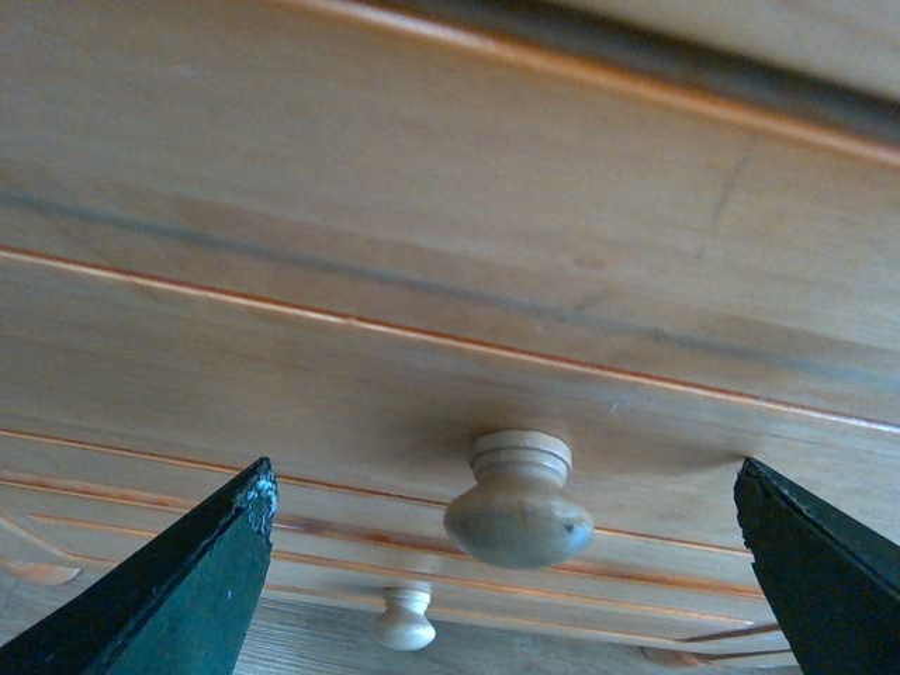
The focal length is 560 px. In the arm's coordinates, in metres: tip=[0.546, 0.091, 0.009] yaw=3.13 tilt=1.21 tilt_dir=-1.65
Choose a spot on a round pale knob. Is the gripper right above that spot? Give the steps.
Round pale knob: pixel (513, 521)
Where the gripper would land: (495, 469)
Offset right in the picture ≈ 0.001 m
Offset up in the picture ≈ -0.012 m
Picture right, in the arm's axes = (cos(yaw), sin(yaw)) = (cos(3.13), sin(3.13)) = (-1.000, 0.012)
Picture up, in the arm's axes = (-sin(yaw), cos(yaw)) = (-0.012, -1.000)
Move = offset right × picture right + offset up × picture up = 0.001 × (-1.000, 0.012) + (-0.012) × (-0.012, -1.000) = (-0.001, 0.012) m
Goal = tip + move = (0.546, 0.091) + (-0.001, 0.012) = (0.545, 0.103) m
Distance to move = √((-0.001)² + 0.012²) = 0.012 m
Lined up (within 0.02 m)? 0.012 < 0.02, so yes
